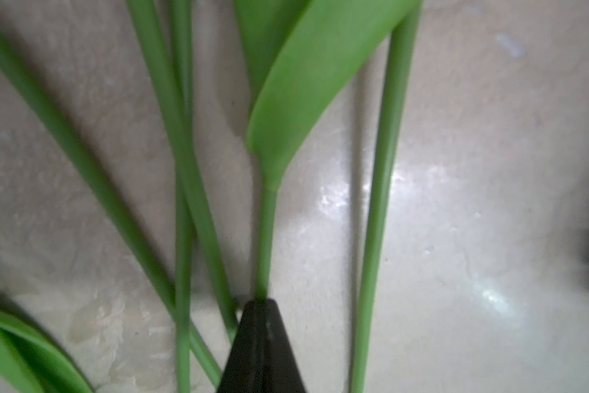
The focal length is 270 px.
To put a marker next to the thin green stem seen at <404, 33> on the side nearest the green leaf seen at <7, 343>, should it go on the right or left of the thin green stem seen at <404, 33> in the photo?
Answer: left
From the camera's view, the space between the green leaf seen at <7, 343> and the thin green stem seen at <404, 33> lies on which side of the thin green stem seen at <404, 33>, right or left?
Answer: left
